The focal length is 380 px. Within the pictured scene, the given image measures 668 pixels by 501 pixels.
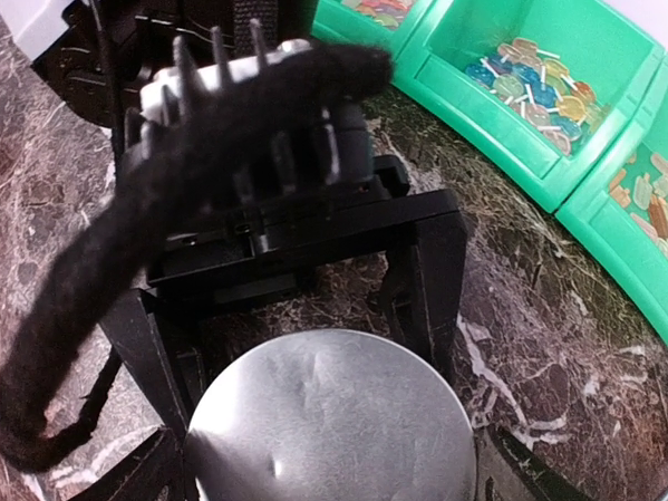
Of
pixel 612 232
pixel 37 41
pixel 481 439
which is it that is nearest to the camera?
pixel 481 439

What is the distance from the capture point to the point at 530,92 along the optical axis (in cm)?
23.8

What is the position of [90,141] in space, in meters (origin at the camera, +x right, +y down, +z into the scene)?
(-0.168, -0.076, 0.221)

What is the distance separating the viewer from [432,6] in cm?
18.1

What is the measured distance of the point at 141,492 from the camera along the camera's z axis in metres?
0.067

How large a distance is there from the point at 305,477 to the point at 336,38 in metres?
0.235

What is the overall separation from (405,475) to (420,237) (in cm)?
7.2

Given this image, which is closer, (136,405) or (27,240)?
(136,405)

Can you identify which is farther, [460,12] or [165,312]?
[460,12]

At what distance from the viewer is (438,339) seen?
0.399 ft

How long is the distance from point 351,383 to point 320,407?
0.011m

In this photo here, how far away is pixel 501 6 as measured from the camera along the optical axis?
21.1cm

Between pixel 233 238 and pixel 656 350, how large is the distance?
0.245 metres

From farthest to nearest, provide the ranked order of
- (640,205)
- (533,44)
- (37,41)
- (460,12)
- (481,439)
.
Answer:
(533,44), (640,205), (460,12), (37,41), (481,439)

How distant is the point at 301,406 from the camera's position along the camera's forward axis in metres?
0.094

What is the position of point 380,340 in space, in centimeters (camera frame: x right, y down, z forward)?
(1.3, 2.5, 10.4)

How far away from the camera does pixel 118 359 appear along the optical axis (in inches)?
6.38

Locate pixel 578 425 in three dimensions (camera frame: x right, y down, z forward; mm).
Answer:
(126, 89, 155)

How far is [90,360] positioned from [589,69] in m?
0.398

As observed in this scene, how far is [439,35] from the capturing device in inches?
7.46

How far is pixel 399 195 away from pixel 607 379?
0.159 meters

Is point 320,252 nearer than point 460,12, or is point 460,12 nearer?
point 320,252

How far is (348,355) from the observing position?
102 millimetres
